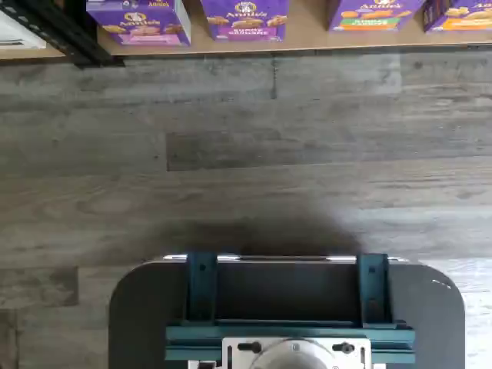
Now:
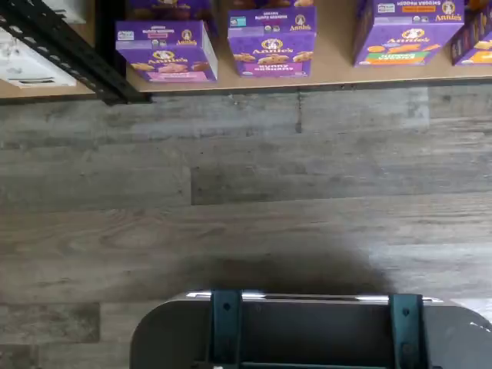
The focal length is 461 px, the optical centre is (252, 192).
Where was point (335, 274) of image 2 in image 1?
[308, 237]
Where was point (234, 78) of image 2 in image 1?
[208, 42]
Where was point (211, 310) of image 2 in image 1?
[187, 272]
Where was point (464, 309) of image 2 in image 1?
[428, 268]
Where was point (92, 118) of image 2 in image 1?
[64, 82]
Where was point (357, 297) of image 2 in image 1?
[327, 258]
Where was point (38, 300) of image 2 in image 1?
[15, 266]
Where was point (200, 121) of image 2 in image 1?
[174, 86]
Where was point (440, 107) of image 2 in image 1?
[411, 74]
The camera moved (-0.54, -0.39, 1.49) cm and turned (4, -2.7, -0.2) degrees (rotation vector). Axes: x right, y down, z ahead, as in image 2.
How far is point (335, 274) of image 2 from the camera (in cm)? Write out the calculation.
Match in image 1: (308, 237)
Lens distortion: small
With the camera's turn undone = (308, 237) rotated by (-4, 2.7, 0.2) degrees = (331, 270)
Shift in x = 331 - 335 = -4 px, too small to triangulate
Depth by eye ~ 95.0 cm
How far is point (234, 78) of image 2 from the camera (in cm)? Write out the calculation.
Match in image 1: (208, 42)
Lens distortion: small
With the camera's turn undone = (208, 42) rotated by (-4, 2.7, 0.2) degrees = (231, 77)
Shift in x = 231 - 234 = -3 px, too small to triangulate
Depth by eye ~ 93.0 cm
